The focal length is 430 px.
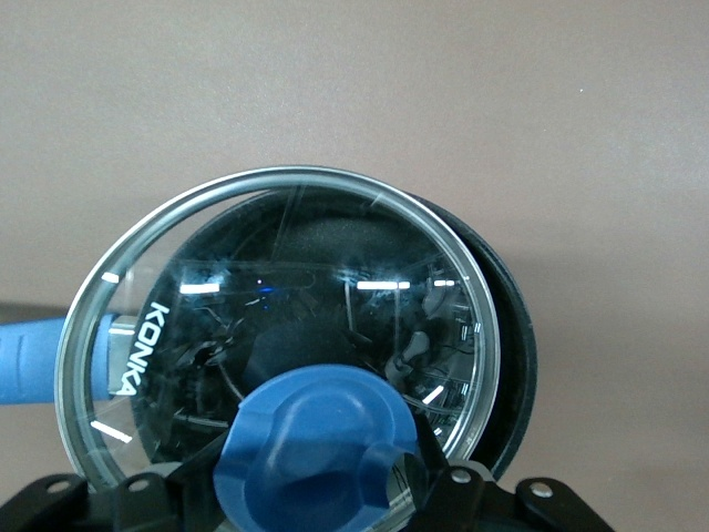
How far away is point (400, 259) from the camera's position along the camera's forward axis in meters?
0.17

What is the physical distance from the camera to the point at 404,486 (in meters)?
0.14

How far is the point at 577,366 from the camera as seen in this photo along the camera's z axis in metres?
0.28

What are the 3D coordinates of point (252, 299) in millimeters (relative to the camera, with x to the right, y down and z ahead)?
(-40, 11, 163)

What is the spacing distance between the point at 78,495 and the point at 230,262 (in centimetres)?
8.6

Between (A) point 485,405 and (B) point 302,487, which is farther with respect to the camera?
(A) point 485,405

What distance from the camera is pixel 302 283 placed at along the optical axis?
16.7 centimetres

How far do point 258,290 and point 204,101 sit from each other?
0.434 ft

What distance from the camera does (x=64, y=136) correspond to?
234 millimetres

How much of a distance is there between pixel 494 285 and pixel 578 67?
6.17 inches

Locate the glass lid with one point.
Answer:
[277,277]

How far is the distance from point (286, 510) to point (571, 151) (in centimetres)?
23.9

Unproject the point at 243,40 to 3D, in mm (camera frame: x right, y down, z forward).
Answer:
(-62, -125, 231)

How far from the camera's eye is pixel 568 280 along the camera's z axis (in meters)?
0.27

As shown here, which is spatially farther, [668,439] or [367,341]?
[668,439]

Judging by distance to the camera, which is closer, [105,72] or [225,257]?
[225,257]

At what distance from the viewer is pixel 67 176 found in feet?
0.78

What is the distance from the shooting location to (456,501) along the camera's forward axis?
98mm
